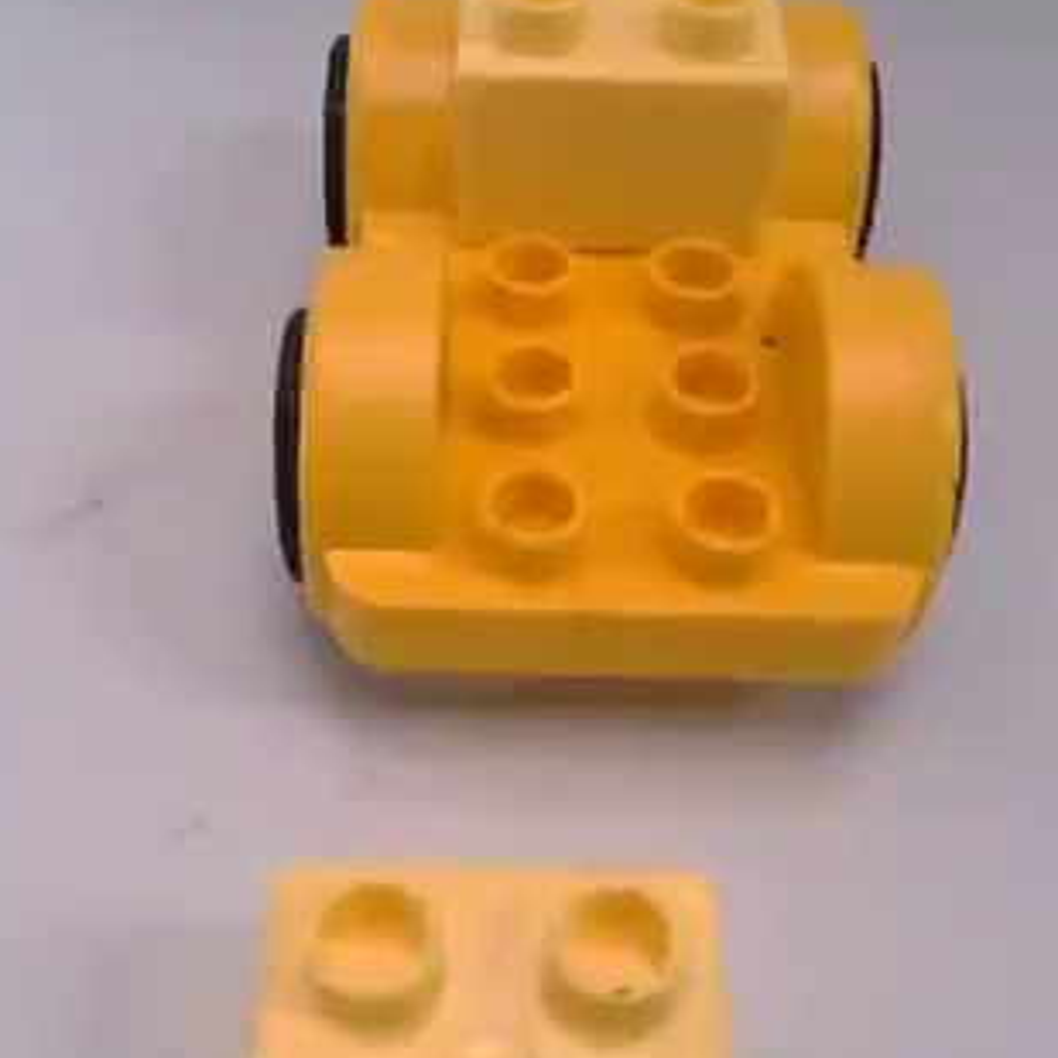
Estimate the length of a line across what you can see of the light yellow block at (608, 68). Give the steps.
Real size ≈ 3.1 cm
Opposite edges: (457, 68), (789, 68)
Apparent size = 789 − 457 = 332 px
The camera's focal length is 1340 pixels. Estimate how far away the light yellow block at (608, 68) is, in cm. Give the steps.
Distance = focal length × real size ÷ apparent size = 1340 × 3.1 ÷ 332 = 12.5 cm
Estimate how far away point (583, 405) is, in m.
0.123
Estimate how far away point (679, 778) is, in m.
0.126
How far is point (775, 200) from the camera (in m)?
0.138
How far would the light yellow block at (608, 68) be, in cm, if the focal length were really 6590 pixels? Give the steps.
Distance = focal length × real size ÷ apparent size = 6590 × 3.1 ÷ 332 = 61.5 cm
